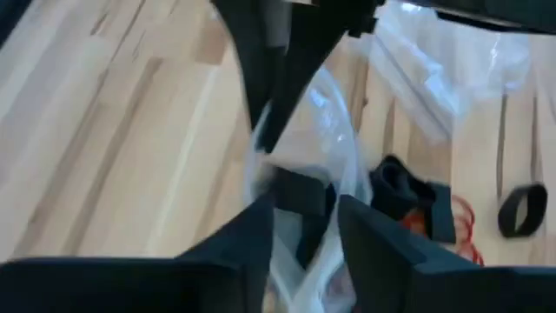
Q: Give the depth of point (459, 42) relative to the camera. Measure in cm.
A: 32.6 centimeters
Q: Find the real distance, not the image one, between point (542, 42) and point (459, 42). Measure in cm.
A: 9.5 centimeters
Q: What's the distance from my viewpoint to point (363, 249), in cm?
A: 8.2 centimeters
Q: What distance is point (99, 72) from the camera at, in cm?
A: 32.8 centimeters
